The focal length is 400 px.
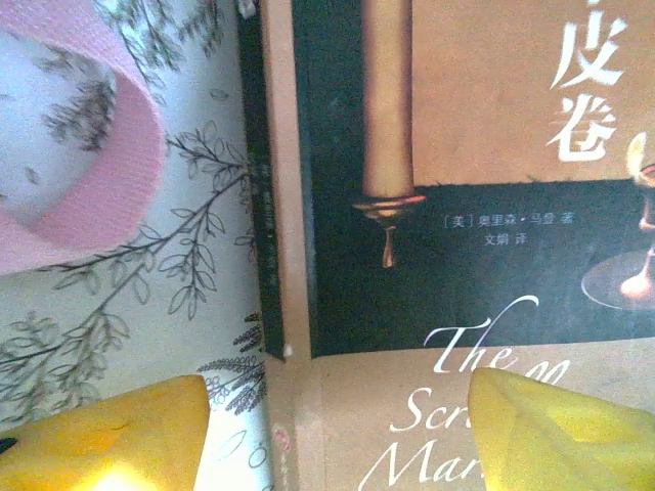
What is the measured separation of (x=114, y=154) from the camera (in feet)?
0.293

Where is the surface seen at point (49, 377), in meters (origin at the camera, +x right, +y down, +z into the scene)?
(-0.061, 0.028, 0.085)

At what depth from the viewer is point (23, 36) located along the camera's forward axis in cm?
8.3

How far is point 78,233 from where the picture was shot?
85 millimetres

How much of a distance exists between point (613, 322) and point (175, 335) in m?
0.122

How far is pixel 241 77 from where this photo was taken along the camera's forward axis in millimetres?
116

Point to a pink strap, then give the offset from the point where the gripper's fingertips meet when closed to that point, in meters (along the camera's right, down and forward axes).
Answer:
(103, 184), offset (-0.052, -0.048, -0.006)

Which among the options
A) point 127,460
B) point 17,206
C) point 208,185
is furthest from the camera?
point 208,185

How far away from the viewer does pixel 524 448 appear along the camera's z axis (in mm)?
68

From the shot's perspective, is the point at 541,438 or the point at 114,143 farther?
the point at 114,143

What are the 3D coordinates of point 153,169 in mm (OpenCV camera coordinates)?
(-37, -16, 83)

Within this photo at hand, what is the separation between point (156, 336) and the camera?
0.100 m

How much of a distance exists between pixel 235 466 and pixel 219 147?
0.302 feet

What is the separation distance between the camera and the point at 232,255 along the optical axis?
0.115m

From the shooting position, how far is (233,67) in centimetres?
11.6

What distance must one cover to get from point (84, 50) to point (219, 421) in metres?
0.096

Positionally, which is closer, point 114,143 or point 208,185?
point 114,143

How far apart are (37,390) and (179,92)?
7.8 cm
